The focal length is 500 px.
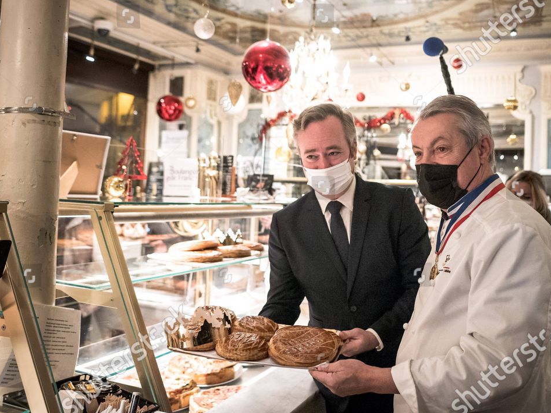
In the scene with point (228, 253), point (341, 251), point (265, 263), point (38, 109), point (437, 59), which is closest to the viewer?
point (38, 109)

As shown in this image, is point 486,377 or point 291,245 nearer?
point 486,377

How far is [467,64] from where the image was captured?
8266 mm

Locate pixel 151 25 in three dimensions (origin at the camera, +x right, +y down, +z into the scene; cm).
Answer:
(-205, -304, 855)

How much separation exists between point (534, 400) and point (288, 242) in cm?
104

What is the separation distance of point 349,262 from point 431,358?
0.70 meters

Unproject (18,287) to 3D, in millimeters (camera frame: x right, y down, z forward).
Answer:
(-635, 201, 1333)

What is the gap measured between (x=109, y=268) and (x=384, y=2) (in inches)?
242

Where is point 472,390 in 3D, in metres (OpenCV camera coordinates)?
(0.48, 0.44, 1.19)

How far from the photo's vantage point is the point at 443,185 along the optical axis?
144 centimetres

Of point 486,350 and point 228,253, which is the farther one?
point 228,253

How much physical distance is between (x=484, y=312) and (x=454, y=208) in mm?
363

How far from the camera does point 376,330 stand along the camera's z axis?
1822 millimetres

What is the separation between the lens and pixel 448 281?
4.36 feet

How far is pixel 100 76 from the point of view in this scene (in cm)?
909

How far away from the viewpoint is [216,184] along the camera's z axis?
11.0 ft

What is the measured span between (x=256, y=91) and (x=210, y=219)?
28.0 feet

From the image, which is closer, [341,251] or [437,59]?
[341,251]

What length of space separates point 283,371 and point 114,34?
7.68 m

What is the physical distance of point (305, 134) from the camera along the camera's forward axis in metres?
1.97

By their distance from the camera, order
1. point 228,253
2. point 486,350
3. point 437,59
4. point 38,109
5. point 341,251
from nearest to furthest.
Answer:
1. point 486,350
2. point 38,109
3. point 341,251
4. point 228,253
5. point 437,59

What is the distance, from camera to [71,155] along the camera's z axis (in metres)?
2.50

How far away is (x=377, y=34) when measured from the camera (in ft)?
26.6
